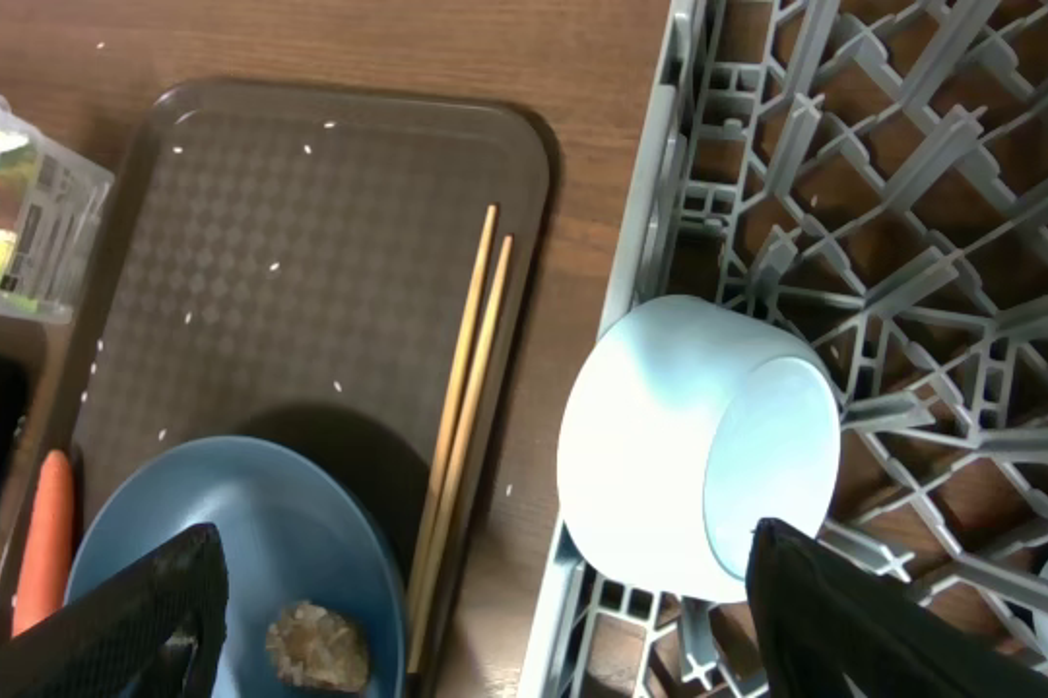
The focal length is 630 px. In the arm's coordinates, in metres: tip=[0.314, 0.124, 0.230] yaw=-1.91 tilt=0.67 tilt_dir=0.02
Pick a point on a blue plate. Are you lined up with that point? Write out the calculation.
Blue plate: pixel (307, 551)
Spot straight below the gripper: (596, 518)
Offset right in the image ≈ -0.170 m
Offset up in the image ≈ -0.028 m
Image right, in the arm's axes = (cos(yaw), sin(yaw)) = (cos(-1.91), sin(-1.91)) = (-0.333, -0.943)
Image up, in the arm's axes = (-sin(yaw), cos(yaw)) = (0.943, -0.333)
Move = offset right * image right + offset up * image up = -0.170 * (-0.333, -0.943) + (-0.028) * (0.943, -0.333) = (0.030, 0.170) m
New position = tip + move = (0.314, 0.124) + (0.030, 0.170) = (0.344, 0.294) m
Distance to move = sqrt(0.030^2 + 0.170^2) = 0.173 m
Lined up (within 0.02 m)? 0.173 >= 0.02, so no
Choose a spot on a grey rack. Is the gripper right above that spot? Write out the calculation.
Grey rack: pixel (1010, 435)
Spot straight below the gripper: (596, 518)
Offset right in the image ≈ 0.158 m
Offset up in the image ≈ 0.031 m
Image right, in the arm's axes = (cos(yaw), sin(yaw)) = (cos(-1.91), sin(-1.91)) = (-0.333, -0.943)
Image up, in the arm's axes = (-sin(yaw), cos(yaw)) = (0.943, -0.333)
Move = offset right * image right + offset up * image up = 0.158 * (-0.333, -0.943) + 0.031 * (0.943, -0.333) = (-0.023, -0.159) m
New position = tip + move = (0.314, 0.124) + (-0.023, -0.159) = (0.291, -0.035) m
Distance to move = sqrt((-0.023)^2 + (-0.159)^2) = 0.161 m
Lined up (within 0.02 m)? 0.161 >= 0.02, so no
